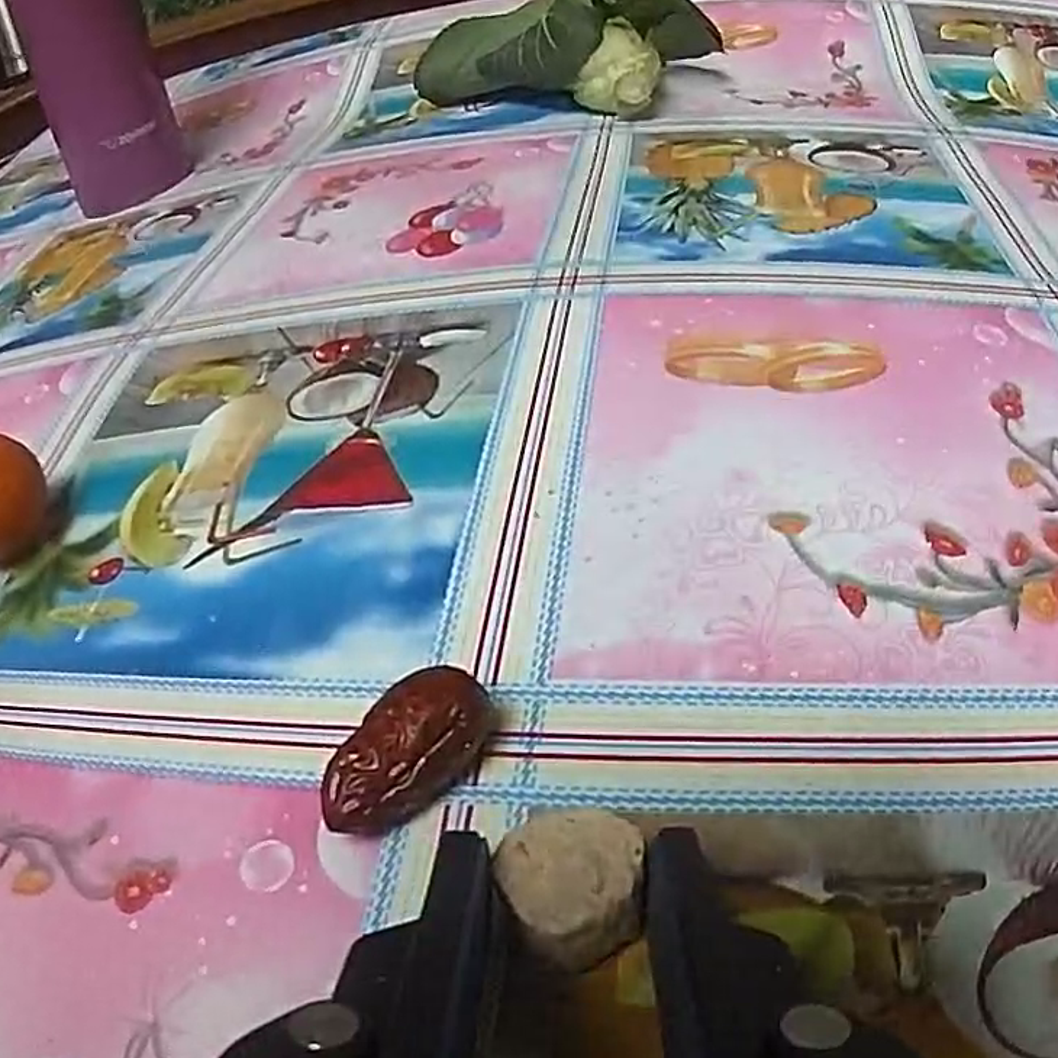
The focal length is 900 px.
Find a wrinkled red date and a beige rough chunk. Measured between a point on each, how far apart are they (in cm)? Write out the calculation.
Wrinkled red date: at (406, 765), depth ≈ 13.6 cm
Beige rough chunk: at (573, 893), depth ≈ 11.8 cm
Offset in the image plane ≈ 2.9 cm
Depth offset = 13.6 - 11.8 = 1.8 cm
Distance = √(offset in the image plane² + depth offset²) = √(2.9² + 1.8²) = 3.4 cm
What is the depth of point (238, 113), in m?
0.43
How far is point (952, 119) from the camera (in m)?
0.32
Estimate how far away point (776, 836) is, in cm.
13.2
